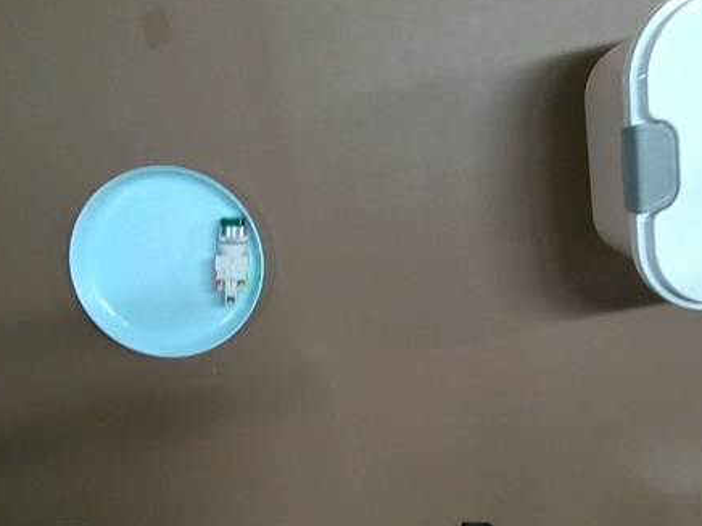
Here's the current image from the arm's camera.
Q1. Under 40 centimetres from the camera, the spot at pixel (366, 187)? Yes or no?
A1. no

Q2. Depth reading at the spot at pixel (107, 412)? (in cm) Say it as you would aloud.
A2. sixty-three centimetres

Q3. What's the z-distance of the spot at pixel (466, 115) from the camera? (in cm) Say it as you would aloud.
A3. sixty centimetres

